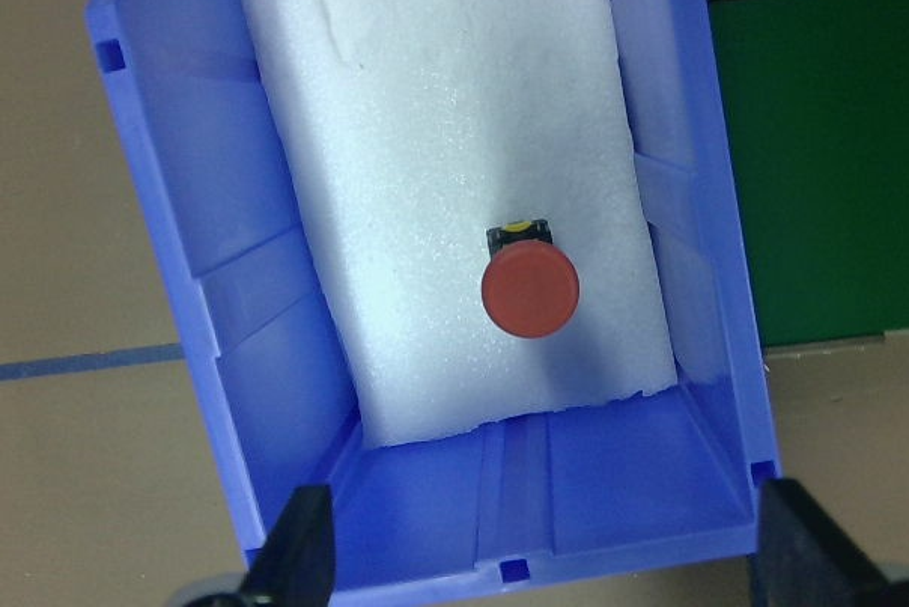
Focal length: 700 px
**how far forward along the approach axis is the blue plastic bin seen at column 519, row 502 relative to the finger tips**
12.5cm.

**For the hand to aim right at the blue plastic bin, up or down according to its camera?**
Down.

